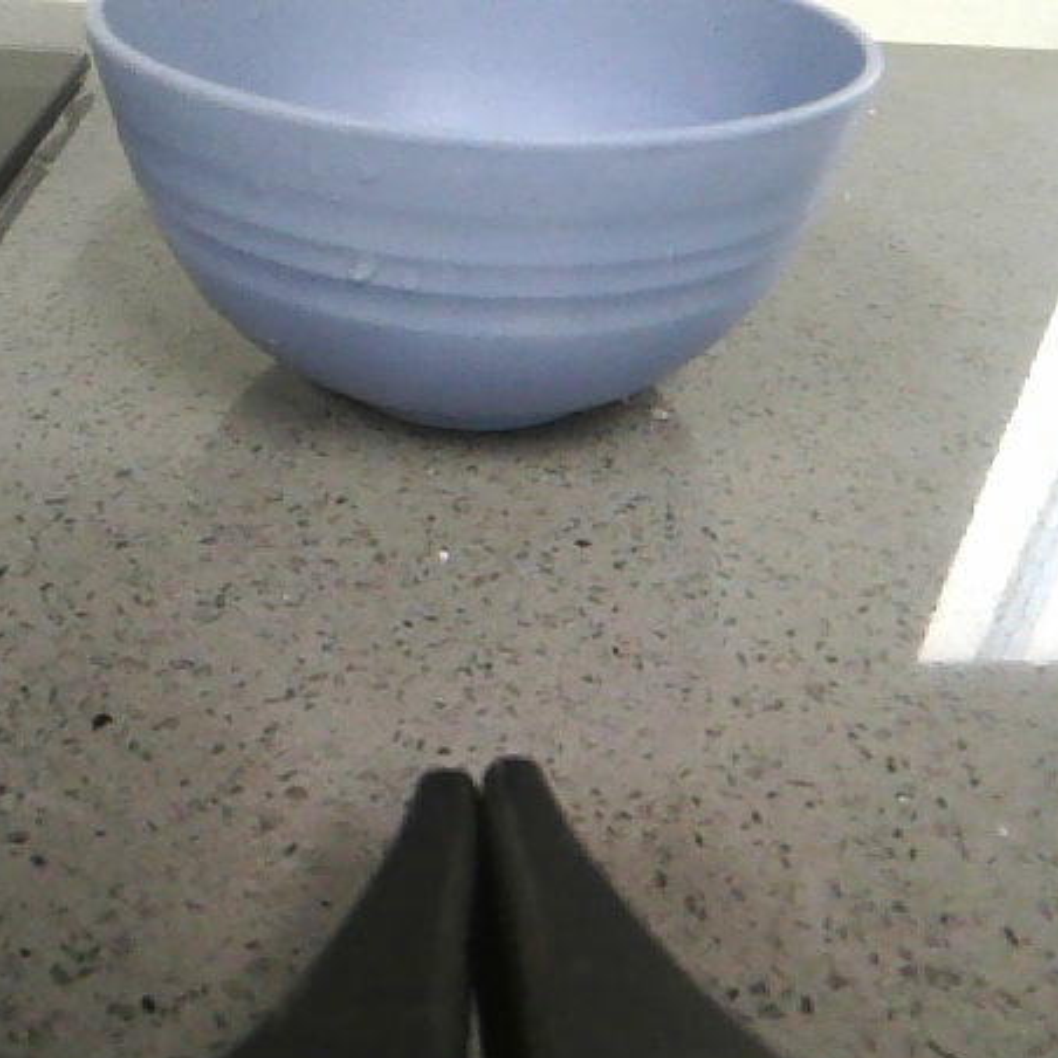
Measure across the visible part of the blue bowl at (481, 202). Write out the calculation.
Actual span ≈ 11.4 cm
Edge pixels: (155, 215), (806, 215)
Span in pixels = 806 - 155 = 651 px
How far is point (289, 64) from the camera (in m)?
0.282
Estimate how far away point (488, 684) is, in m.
0.181
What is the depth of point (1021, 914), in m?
0.153
